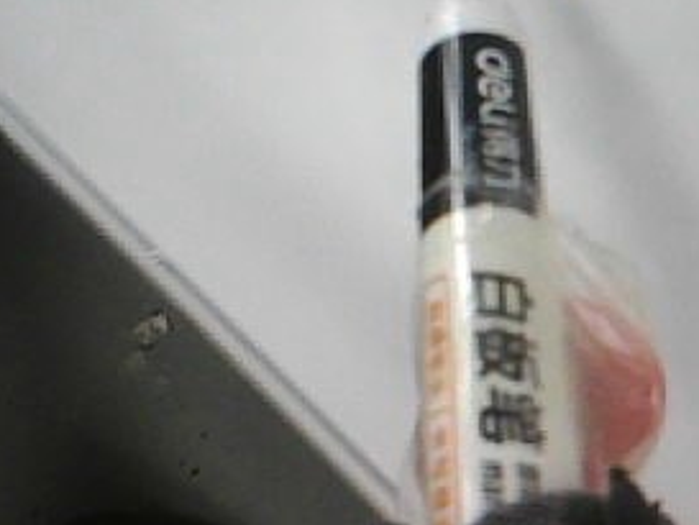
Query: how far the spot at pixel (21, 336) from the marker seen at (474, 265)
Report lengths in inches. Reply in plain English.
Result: The distance separating the spot at pixel (21, 336) and the marker seen at (474, 265) is roughly 43 in.
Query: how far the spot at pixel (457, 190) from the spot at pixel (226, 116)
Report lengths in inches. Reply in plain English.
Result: The distance separating the spot at pixel (457, 190) and the spot at pixel (226, 116) is roughly 8 in.
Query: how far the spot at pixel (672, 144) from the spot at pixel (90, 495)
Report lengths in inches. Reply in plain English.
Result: The distance separating the spot at pixel (672, 144) and the spot at pixel (90, 495) is roughly 38 in.
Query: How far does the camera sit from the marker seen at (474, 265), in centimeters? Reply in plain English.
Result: The marker seen at (474, 265) has a depth from the camera of 13 cm.
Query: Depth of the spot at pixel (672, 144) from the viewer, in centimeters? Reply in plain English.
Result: The spot at pixel (672, 144) is at a depth of 24 cm.
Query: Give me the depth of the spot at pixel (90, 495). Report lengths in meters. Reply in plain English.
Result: The distance between the lens and the spot at pixel (90, 495) is 1.13 m.
